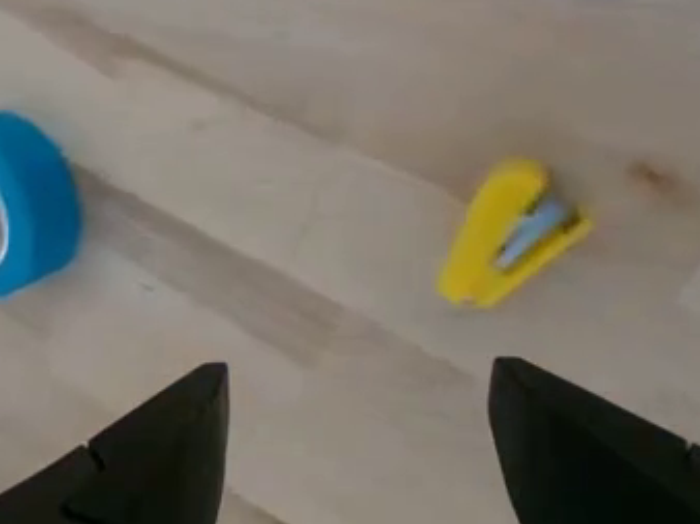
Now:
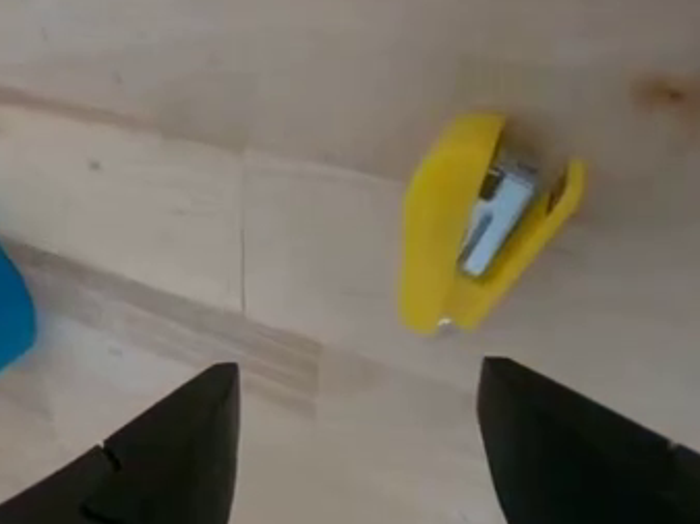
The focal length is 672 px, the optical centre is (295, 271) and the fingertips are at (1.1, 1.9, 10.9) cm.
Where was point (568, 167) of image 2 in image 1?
[579, 208]
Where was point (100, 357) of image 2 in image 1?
[130, 289]
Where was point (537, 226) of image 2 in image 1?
[554, 242]
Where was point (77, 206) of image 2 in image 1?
[167, 155]
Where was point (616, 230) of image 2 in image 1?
[595, 259]
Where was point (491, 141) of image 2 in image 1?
[540, 176]
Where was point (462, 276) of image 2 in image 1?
[493, 266]
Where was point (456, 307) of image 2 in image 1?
[480, 289]
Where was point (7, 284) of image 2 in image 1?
[67, 207]
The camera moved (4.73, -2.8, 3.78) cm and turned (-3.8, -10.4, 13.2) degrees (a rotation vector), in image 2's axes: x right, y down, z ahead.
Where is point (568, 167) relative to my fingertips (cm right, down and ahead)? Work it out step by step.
In image 1: (579, 208)
Lens distortion: small
Without the rotation = (579, 208) rotated by (3.8, 10.4, -13.2) degrees = (709, 69)
Parallax in x = 709 - 568 = 141 px
Pixels from centre = 709 - 295 = 414 px
Depth = (focal length × move right - pixels from centre × move ahead) / parallax = (672 × 4.73 - 414 × 3.78) / 141 = (3178.56 - 1564.92) / 141 = 1613.64 / 141 = 11.4 cm
Right of the camera = (x - centre x) × depth / focal length = (568 - 295) × 11.4 / 672 = 4.6 cm
Down from the camera = (y - centre y) × depth / focal length = (167 - 271) × 11.4 / 672 = -1.8 cm
Offset = (right, down, depth) - fingertips = (4.6, -1.8, 11.4) - (1.1, 1.9, 10.9) = (3.5, -3.7, 0.5) cm
Would closing now pinch that exact spot? no
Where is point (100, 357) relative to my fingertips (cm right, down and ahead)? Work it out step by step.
In image 1: (130, 289)
Lens distortion: small
Without the rotation = (130, 289) rotated by (3.8, 10.4, -13.2) degrees = (257, 267)
Parallax in x = 257 - 100 = 157 px
Pixels from centre = 257 - 295 = -38 px
Depth = (focal length × move right - pixels from centre × move ahead) / parallax = (672 × 4.73 - (-38) × 3.78) / 157 = (3178.56 - (-143.64)) / 157 = 3322.2 / 157 = 21.2 cm
Right of the camera = (x - centre x) × depth / focal length = (100 - 295) × 21.2 / 672 = -6.2 cm
Down from the camera = (y - centre y) × depth / focal length = (357 - 271) × 21.2 / 672 = 2.7 cm
Offset = (right, down, depth) - fingertips = (-6.2, 2.7, 21.2) - (1.1, 1.9, 10.9) = (-7.3, 0.8, 10.3) cm
Would closing now pinch that exact spot? no
